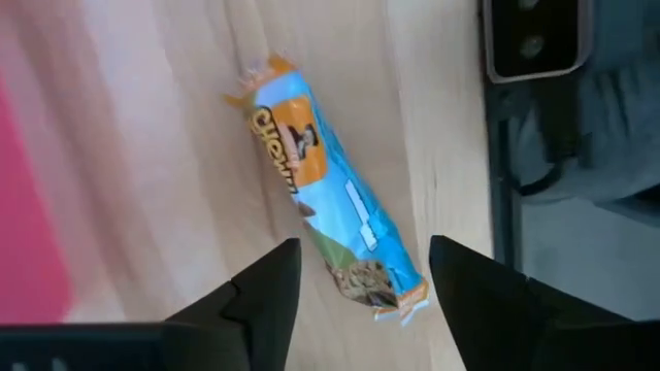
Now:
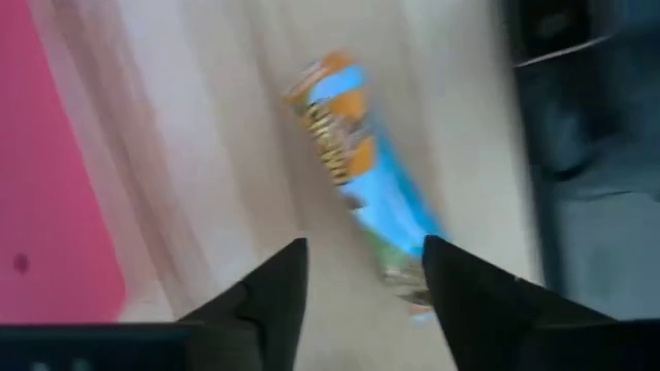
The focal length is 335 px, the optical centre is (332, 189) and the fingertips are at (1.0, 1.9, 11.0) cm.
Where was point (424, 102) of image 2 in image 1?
[398, 110]
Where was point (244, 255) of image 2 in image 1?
[206, 255]
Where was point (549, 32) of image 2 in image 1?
[530, 53]
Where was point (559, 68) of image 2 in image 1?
[532, 90]
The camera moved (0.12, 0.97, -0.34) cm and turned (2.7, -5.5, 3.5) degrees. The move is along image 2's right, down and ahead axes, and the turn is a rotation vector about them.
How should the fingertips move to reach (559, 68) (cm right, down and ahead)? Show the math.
Same point in image 1: (532, 90)
Lens distortion: small
Without the rotation = (532, 90) rotated by (-2.7, 5.5, -3.5) degrees = (569, 88)
Shift in y = 88 − 68 = 20 px
Pixels from centre = 88 − 189 = -101 px
Depth = (focal length × move down − pixels from centre × move ahead) / shift = (335 × 0.97 − (-101) × (-0.34)) / 20 = (324.95 − 34.34) / 20 = 290.61 / 20 = 14.5 cm
Right of the camera = (x − centre x) × depth / focal length = (559 − 332) × 14.5 / 335 = 9.8 cm
Down from the camera = (y − centre y) × depth / focal length = (68 − 189) × 14.5 / 335 = -5.2 cm
From the fingertips = (right, down, depth) − fingertips = (9.8, -5.2, 14.5) − (1.0, 1.9, 11.0) = (8.8, -7.1, 3.5) cm
Between the fingers? no
